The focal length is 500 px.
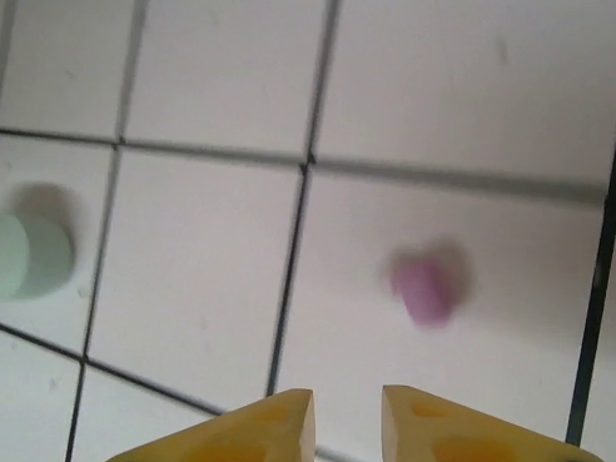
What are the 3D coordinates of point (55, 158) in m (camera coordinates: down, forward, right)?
(-0.036, 0.250, -0.124)

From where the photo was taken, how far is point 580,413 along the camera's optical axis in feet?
0.439

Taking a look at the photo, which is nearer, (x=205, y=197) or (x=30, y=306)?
(x=205, y=197)

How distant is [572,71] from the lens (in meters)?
0.140

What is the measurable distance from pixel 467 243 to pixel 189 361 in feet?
0.392

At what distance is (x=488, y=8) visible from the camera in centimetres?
15.3

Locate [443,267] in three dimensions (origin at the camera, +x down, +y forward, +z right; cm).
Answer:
(1.2, 15.5, 4.3)

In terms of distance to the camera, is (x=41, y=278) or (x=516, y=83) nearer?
(x=516, y=83)

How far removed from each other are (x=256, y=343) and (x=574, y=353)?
0.108 m

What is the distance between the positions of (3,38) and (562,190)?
0.961ft

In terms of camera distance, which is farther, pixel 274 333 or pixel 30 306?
pixel 30 306

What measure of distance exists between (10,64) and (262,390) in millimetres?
224

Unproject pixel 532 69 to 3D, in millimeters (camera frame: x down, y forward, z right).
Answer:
(-49, 146, 68)

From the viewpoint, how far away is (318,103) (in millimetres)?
181

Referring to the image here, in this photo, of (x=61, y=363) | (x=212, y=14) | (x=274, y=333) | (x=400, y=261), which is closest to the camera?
(x=400, y=261)

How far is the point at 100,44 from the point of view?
0.240 m

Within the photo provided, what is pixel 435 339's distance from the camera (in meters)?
0.155

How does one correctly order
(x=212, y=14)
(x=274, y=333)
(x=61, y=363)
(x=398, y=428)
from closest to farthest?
1. (x=398, y=428)
2. (x=274, y=333)
3. (x=212, y=14)
4. (x=61, y=363)

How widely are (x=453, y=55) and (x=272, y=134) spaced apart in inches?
2.82

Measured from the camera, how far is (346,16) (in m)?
0.178

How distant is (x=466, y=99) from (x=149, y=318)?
0.503 feet

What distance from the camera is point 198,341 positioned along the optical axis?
20.0cm

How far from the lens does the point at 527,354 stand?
0.464ft
